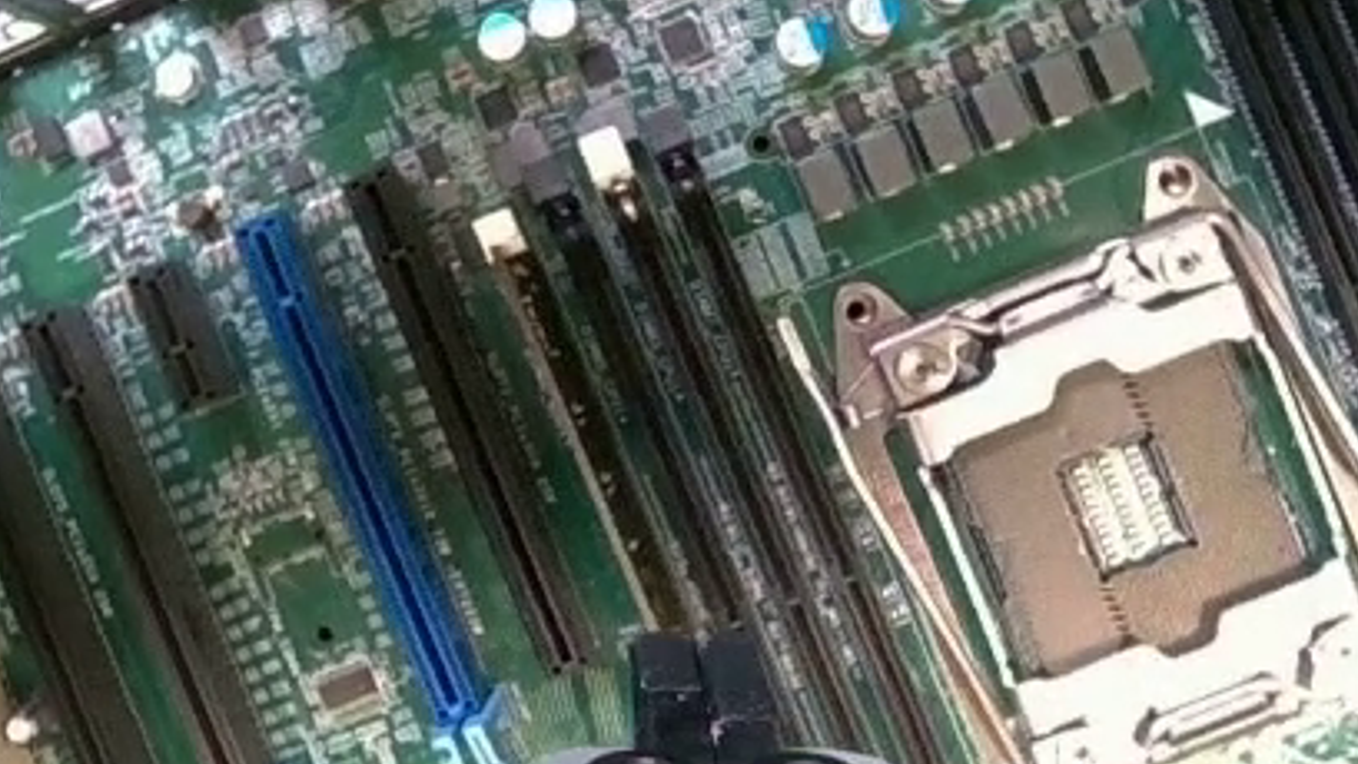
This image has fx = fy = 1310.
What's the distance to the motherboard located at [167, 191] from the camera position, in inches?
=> I'd say 9.0in.
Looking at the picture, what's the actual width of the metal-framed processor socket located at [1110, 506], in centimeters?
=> 6.6cm wide.
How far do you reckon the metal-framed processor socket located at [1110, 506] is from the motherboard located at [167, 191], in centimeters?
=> Around 16.9cm, point to point.
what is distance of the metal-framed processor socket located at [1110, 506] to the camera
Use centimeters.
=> Roughly 21.7cm from the viewpoint.
